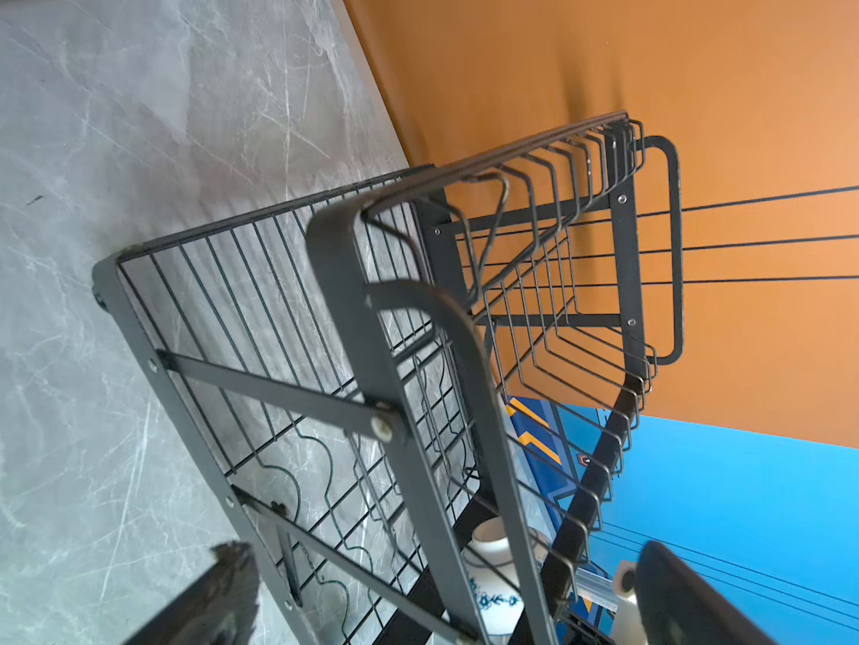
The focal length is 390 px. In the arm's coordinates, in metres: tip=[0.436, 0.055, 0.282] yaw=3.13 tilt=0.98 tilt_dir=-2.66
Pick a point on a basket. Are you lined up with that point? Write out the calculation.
Basket: pixel (342, 325)
Going straight down, the gripper lands at: (118, 410)
Error right in the picture: about -0.006 m (measured parallel to the ground, though from here the point appears right of the landing spot)
Error up in the picture: about 0.054 m
Picture right, in the arm's axes = (cos(yaw), sin(yaw)) = (cos(3.13), sin(3.13)) = (-1.000, 0.012)
Picture up, in the arm's axes = (-sin(yaw), cos(yaw)) = (-0.012, -1.000)
Move = error right * picture right + error up * picture up = -0.006 * (-1.000, 0.012) + 0.054 * (-0.012, -1.000) = (0.005, -0.054) m
New position = tip + move = (0.436, 0.055) + (0.005, -0.054) = (0.441, 0.001) m
Distance to move = sqrt(0.005^2 + (-0.054)^2) = 0.054 m
Lined up (within 0.02 m)? 0.054 >= 0.02, so no
